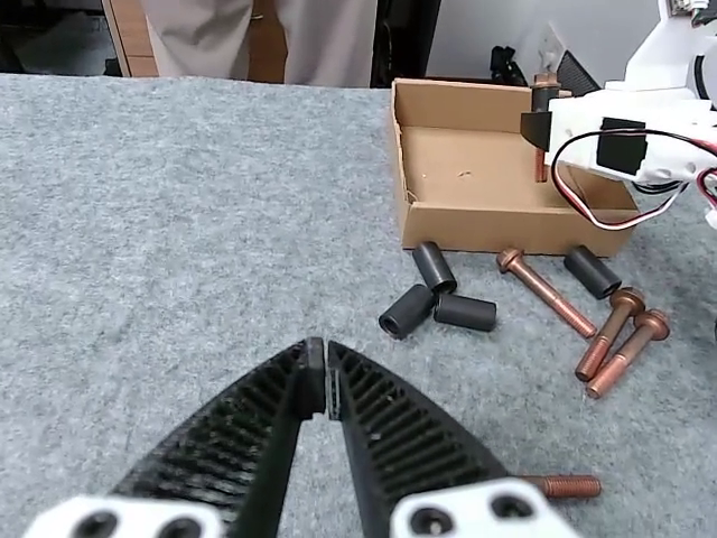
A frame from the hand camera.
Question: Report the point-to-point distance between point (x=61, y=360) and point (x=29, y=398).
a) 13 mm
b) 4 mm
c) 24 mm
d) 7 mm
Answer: c

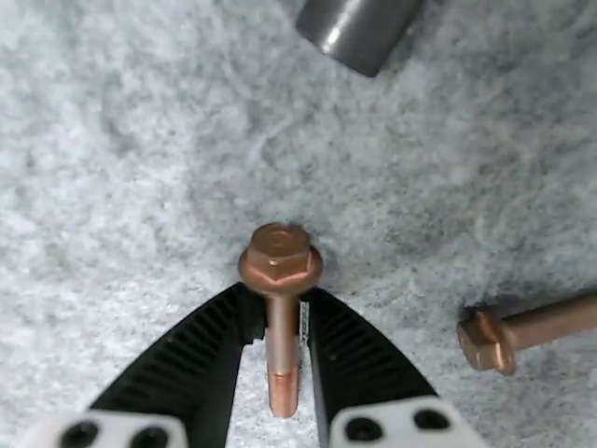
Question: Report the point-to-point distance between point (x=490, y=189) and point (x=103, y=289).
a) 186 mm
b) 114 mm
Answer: b

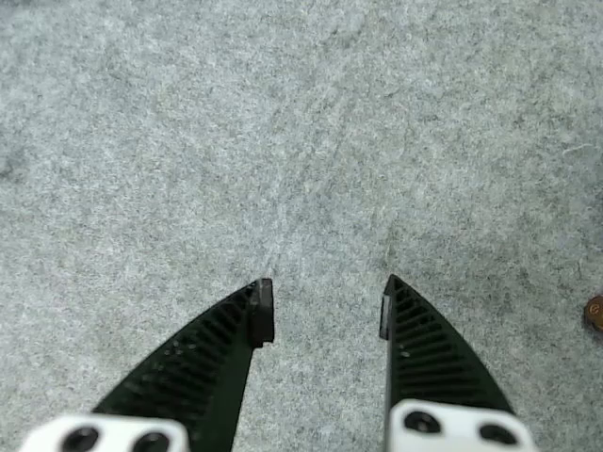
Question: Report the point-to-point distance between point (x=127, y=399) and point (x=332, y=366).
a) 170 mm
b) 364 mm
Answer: a

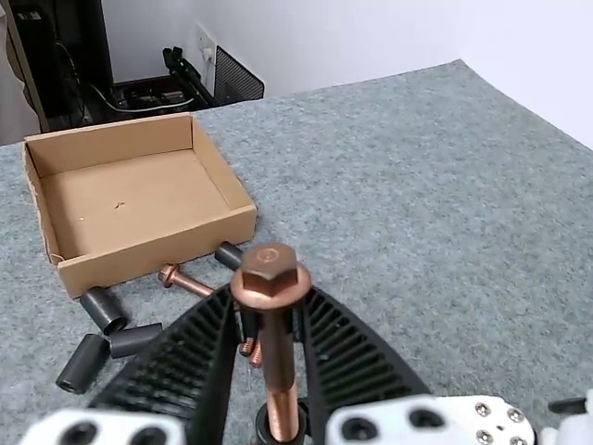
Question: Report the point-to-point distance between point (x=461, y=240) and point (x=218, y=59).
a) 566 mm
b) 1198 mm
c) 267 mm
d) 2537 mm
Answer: b

